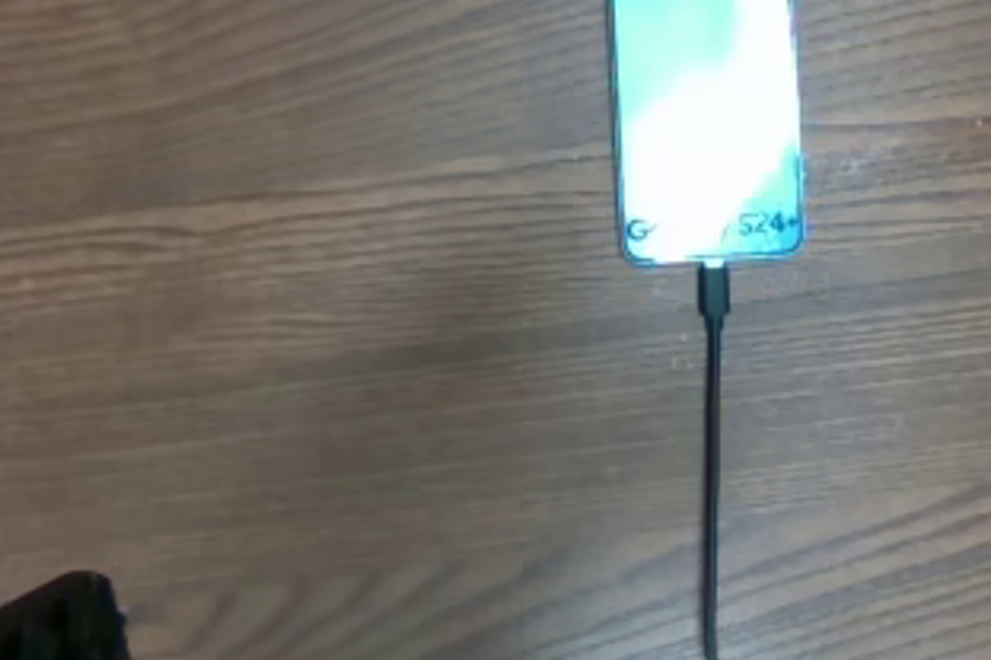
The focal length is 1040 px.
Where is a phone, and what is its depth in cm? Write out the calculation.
Position in the image: (705, 97)
Endpoints: (614, 73), (795, 63)
Span in the image = √((795 − 614)² + (73 − 63)²) = 181 px
True span ≈ 7.4 cm
Distance from the camera = focal length × true span / span in the image = 1040 × 7.4 / 181 = 42.5 cm
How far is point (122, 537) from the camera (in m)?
0.429
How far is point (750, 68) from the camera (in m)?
0.425
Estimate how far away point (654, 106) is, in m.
0.425
